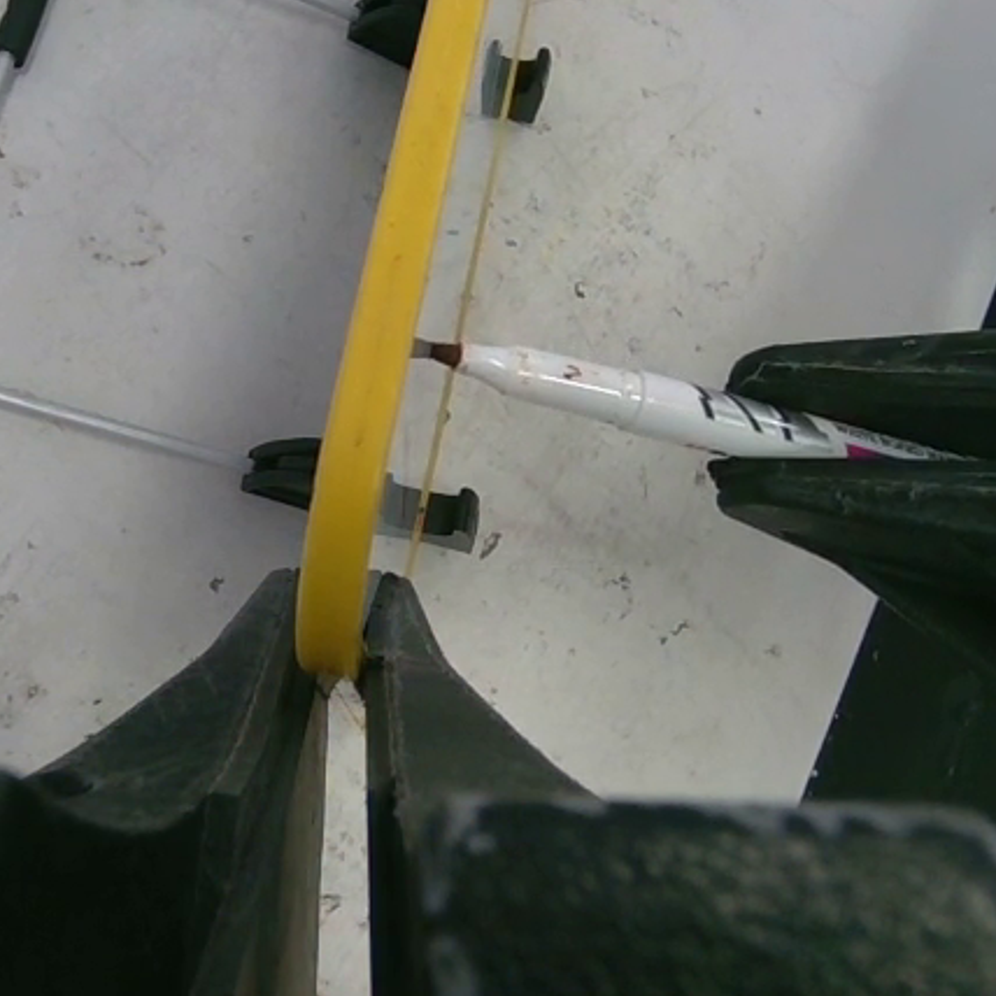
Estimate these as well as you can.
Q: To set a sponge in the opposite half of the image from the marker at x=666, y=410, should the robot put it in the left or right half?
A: left
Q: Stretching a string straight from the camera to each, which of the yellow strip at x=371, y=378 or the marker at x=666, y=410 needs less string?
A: the yellow strip
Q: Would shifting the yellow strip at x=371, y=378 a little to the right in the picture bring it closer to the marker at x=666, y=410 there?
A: yes
